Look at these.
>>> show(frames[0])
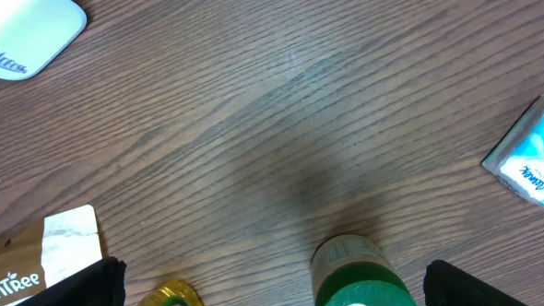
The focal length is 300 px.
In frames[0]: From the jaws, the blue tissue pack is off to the right as seen in the photo.
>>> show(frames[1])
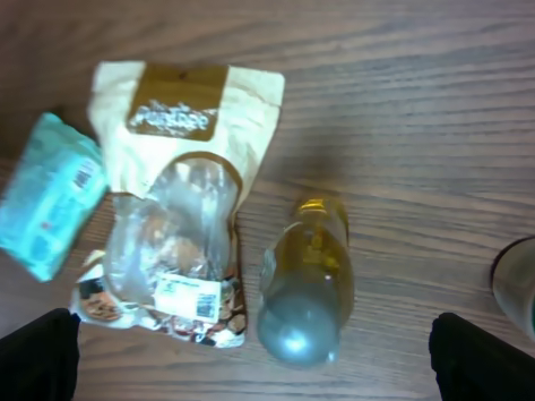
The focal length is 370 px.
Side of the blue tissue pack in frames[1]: left.
